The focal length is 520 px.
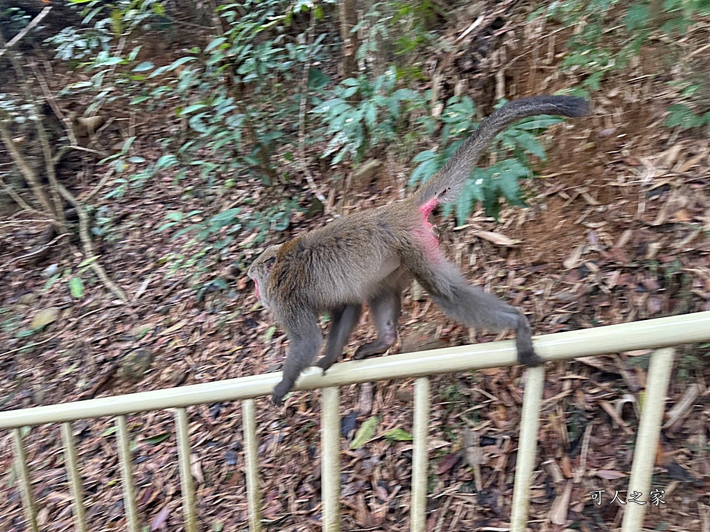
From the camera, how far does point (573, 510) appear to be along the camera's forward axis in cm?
248

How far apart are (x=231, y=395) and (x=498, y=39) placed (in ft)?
11.7

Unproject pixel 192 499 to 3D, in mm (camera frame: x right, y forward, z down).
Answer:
(-763, 2418, 1098)

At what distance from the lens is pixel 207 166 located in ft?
15.3

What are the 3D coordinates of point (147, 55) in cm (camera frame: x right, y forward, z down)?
(-297, 737, -301)

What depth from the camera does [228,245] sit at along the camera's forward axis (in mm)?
5371

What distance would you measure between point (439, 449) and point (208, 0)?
4589 mm

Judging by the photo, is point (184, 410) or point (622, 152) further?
point (622, 152)

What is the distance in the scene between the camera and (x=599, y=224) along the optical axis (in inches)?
127

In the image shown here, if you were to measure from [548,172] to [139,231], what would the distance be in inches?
195

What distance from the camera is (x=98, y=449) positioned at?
4.55 metres

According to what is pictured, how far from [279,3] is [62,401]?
429 centimetres

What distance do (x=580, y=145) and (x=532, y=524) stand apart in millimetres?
2420

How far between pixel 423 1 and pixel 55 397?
502cm

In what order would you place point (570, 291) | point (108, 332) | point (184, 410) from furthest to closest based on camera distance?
point (108, 332), point (570, 291), point (184, 410)

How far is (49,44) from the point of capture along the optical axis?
766 cm

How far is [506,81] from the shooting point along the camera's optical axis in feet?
13.2

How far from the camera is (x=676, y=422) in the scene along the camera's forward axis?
97.0 inches

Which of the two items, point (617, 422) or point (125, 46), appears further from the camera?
point (125, 46)

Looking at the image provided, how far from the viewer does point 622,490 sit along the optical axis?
96.2 inches

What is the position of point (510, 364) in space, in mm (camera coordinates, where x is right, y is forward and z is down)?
(524, 1733, 330)

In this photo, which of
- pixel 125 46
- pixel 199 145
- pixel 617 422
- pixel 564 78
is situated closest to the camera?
pixel 617 422

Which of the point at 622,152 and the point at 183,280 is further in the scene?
the point at 183,280
